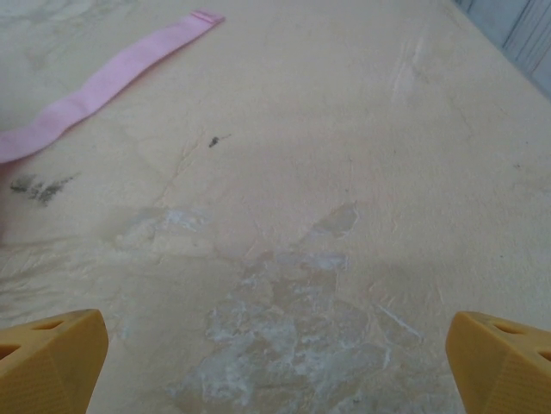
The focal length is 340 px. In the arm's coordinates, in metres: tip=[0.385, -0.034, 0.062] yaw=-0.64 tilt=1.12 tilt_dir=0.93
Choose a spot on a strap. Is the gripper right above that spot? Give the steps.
Strap: at (104, 83)
Spot straight below the gripper: (282, 369)
Error right in the image ≈ -0.120 m
Error up in the image ≈ 0.180 m
Image right, in the arm's axes = (cos(yaw), sin(yaw)) = (cos(-0.64), sin(-0.64)) = (0.802, -0.597)
Image up, in the arm's axes = (-sin(yaw), cos(yaw)) = (0.597, 0.802)
Move = error right × image right + error up × image up = -0.120 × (0.802, -0.597) + 0.180 × (0.597, 0.802) = (0.011, 0.216) m
Goal = tip + move = (0.385, -0.034) + (0.011, 0.216) = (0.396, 0.182) m
Distance to move = √(0.011² + 0.216²) = 0.216 m
Lined up (within 0.02 m)? 0.216 ≥ 0.02, so no
